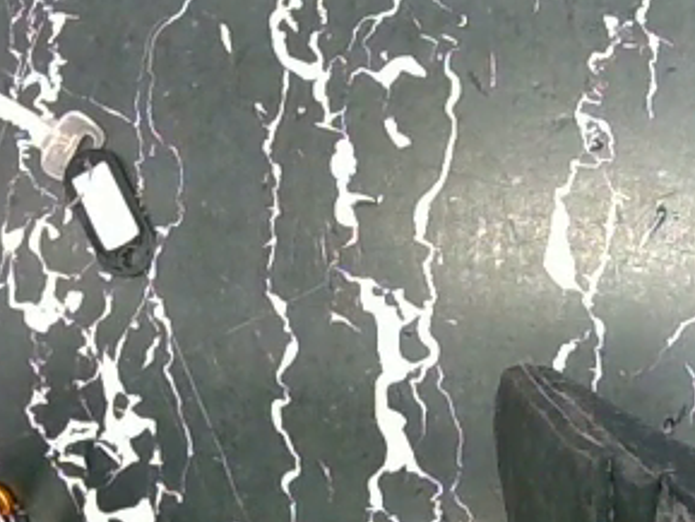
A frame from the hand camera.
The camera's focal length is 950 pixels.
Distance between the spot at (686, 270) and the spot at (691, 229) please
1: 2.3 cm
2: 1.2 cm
2
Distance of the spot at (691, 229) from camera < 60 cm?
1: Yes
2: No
1
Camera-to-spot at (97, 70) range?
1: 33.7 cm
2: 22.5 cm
1
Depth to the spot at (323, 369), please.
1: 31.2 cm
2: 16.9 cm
1
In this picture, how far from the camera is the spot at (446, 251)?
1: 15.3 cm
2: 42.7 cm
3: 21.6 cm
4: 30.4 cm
4
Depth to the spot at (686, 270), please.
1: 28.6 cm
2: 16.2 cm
1
